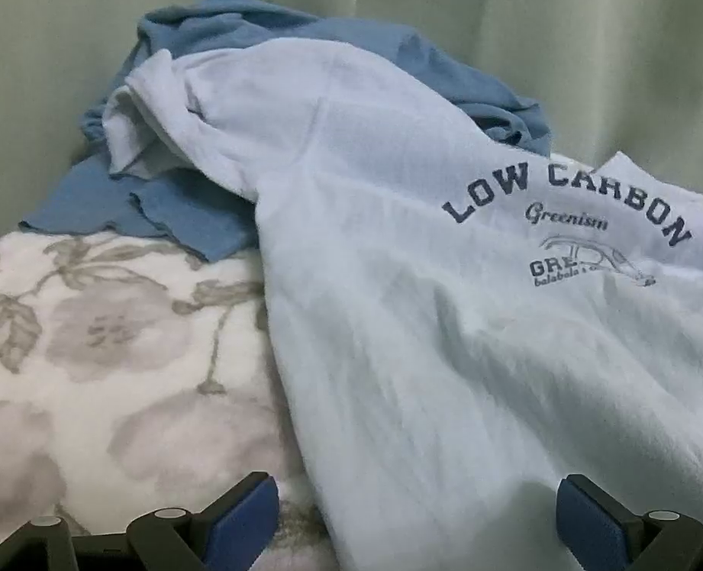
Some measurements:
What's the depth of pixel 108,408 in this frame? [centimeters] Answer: Close to 18.0 centimeters.
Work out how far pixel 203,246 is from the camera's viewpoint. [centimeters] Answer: About 27.9 centimeters.
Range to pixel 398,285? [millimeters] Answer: It's 244 millimeters away.
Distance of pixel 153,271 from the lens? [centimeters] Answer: Close to 26.3 centimeters.
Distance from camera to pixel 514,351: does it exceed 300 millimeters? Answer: no
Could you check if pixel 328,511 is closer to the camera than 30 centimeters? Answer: yes
